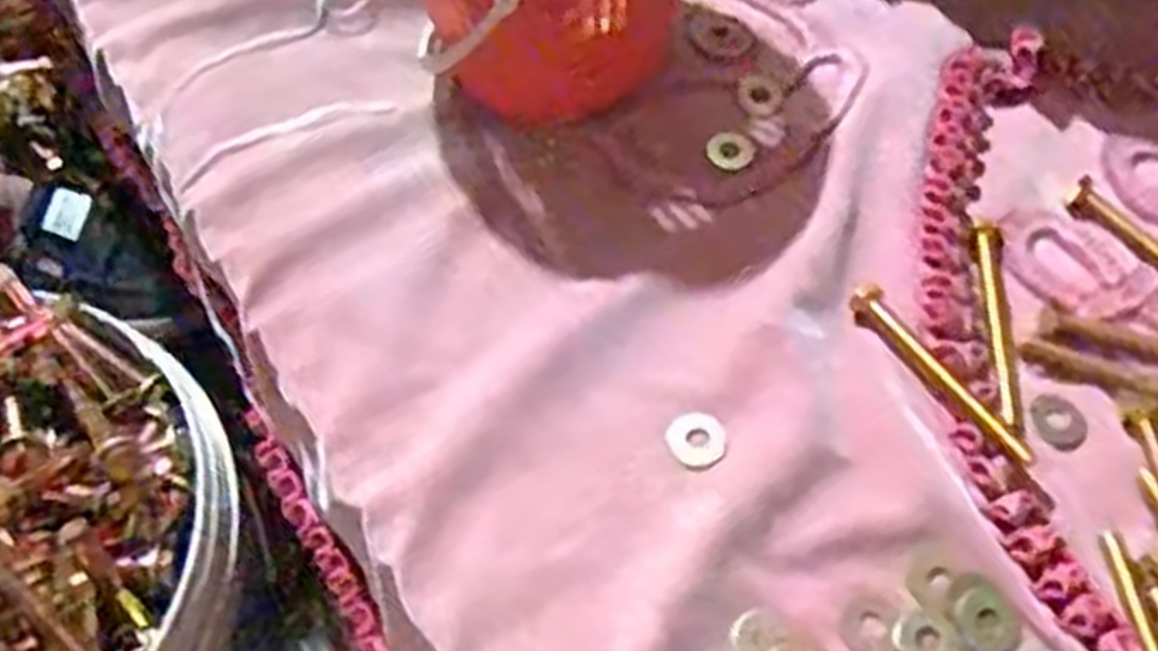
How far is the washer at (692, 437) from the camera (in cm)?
50.3
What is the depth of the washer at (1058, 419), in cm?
50.8
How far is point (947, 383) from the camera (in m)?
0.514
